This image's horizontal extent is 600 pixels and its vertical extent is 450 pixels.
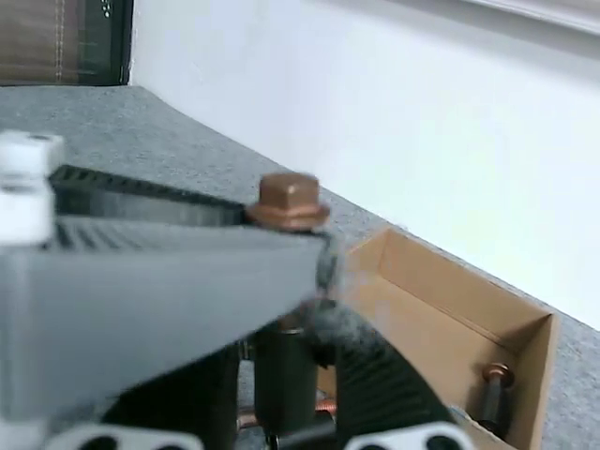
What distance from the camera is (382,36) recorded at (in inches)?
17.68

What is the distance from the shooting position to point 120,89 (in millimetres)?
686

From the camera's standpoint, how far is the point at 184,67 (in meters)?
0.634

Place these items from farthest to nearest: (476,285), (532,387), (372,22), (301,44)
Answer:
1. (301,44)
2. (372,22)
3. (476,285)
4. (532,387)

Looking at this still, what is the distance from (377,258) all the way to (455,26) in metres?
0.235

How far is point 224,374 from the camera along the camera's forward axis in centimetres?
9.3

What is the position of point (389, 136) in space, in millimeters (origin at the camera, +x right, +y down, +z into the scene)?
(88, -101, 479)

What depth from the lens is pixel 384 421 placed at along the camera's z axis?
0.080 meters

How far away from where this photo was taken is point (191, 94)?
25.26 inches

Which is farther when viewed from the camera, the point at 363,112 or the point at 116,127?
the point at 116,127

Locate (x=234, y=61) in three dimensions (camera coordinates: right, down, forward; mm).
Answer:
(-104, -222, 575)

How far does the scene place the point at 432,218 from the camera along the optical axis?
1.574ft

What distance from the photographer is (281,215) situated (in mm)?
101

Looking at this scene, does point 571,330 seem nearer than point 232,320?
No

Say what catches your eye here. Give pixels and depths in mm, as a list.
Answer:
- black sleeve [284, 360]: 114 mm

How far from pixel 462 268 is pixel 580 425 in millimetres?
134

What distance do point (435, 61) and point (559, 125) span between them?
0.430 ft

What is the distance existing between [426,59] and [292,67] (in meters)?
0.171
